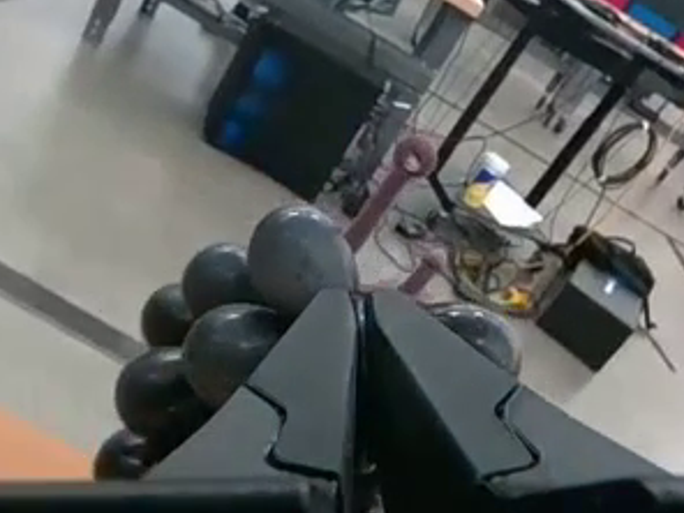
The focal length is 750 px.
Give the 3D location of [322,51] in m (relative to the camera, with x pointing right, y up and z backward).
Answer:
(-0.065, 0.655, -2.364)

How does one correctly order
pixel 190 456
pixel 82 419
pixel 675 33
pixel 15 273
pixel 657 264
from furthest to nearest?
pixel 657 264 > pixel 675 33 > pixel 15 273 > pixel 82 419 > pixel 190 456

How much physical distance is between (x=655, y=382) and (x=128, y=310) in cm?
212.0

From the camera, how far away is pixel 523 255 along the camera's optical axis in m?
3.043

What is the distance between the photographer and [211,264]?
5.21 inches

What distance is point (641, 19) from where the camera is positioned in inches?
107.00

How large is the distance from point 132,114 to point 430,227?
3.924 ft

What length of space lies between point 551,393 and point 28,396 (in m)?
1.647

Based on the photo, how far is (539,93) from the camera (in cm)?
548.1

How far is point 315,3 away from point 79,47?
89.0cm

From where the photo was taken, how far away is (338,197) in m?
2.690

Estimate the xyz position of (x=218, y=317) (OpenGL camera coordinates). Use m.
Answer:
(-0.020, -0.010, -0.124)

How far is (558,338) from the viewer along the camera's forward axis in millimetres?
2771

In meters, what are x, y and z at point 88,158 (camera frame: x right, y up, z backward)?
(-0.733, 0.285, -2.123)

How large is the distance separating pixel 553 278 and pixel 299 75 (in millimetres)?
1243

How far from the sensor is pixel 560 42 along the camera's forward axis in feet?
9.387

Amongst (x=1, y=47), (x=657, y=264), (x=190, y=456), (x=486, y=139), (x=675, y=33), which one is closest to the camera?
(x=190, y=456)

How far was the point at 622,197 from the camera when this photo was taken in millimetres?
4897

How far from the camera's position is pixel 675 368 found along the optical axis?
3167 mm

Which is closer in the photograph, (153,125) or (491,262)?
(153,125)

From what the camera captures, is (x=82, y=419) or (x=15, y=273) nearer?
(x=82, y=419)

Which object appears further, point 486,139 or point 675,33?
point 486,139

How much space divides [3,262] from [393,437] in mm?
1705
